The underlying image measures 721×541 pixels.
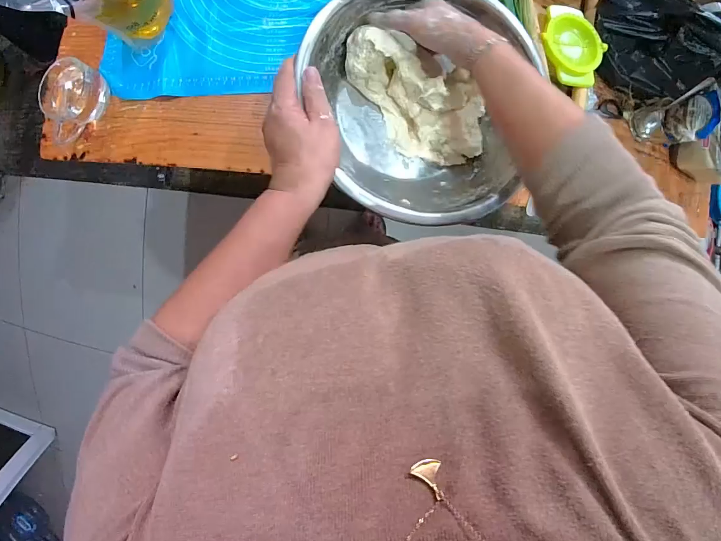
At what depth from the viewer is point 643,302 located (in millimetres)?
178

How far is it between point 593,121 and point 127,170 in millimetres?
1127

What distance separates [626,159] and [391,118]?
0.927 feet

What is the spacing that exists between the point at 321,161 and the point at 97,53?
37.1cm

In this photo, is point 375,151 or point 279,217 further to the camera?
point 375,151

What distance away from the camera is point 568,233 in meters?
0.271

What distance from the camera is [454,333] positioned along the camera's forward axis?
213 mm

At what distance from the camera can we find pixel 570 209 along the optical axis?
0.263 metres

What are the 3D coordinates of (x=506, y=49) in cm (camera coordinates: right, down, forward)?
(13.1, -19.6, 29.1)

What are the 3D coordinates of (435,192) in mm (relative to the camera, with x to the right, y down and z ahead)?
(91, -94, 460)

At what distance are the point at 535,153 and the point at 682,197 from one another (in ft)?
1.735

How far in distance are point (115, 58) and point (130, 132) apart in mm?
109

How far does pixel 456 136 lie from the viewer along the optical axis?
426 millimetres

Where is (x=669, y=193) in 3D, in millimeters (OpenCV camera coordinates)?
(564, -126, 537)

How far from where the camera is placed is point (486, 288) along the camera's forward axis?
0.214 metres

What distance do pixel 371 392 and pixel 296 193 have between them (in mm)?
181

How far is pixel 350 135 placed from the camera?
1.481 feet

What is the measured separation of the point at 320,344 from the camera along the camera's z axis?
8.40 inches

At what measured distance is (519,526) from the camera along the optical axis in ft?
0.420
